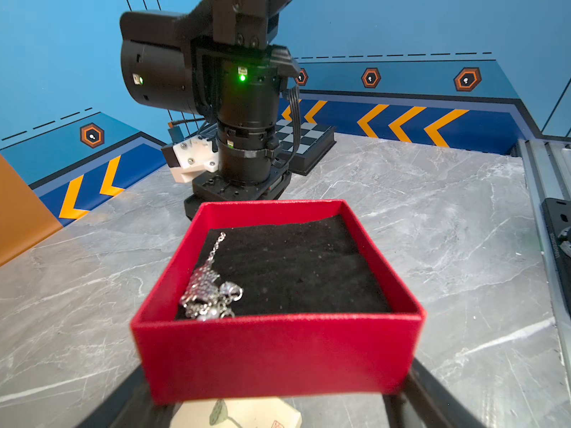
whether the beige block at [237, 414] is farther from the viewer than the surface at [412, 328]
yes
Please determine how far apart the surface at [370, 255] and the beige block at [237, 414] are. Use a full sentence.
The surface at [370, 255] and the beige block at [237, 414] sit about 6.9in from each other.
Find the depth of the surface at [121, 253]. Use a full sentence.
The surface at [121, 253] lies at roughly 15.1in from the camera.
